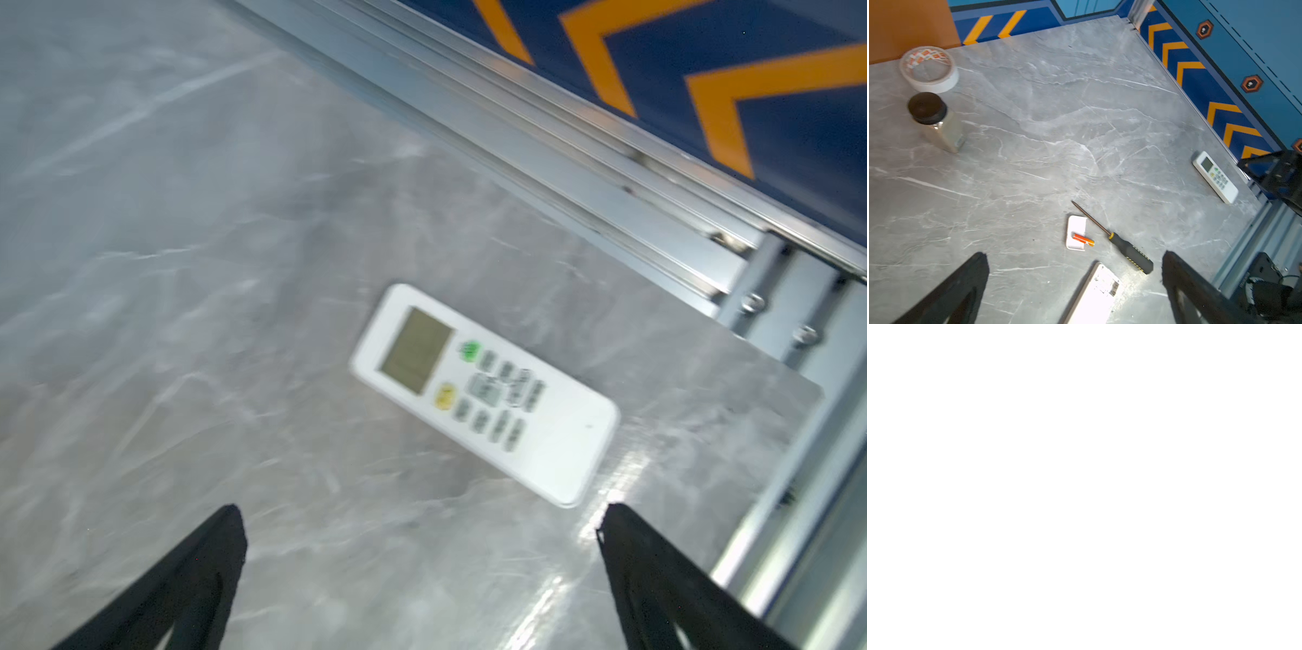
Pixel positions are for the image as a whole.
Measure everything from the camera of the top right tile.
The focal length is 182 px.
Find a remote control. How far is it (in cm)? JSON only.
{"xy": [1099, 291], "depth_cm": 31.3}
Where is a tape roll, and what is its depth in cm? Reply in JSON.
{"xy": [929, 69], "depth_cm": 37.9}
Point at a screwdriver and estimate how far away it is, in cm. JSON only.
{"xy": [1126, 249], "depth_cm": 34.4}
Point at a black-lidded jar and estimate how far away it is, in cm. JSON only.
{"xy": [937, 123], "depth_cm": 26.1}
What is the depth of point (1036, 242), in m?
0.327
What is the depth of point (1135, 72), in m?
0.548
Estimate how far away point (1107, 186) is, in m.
0.399
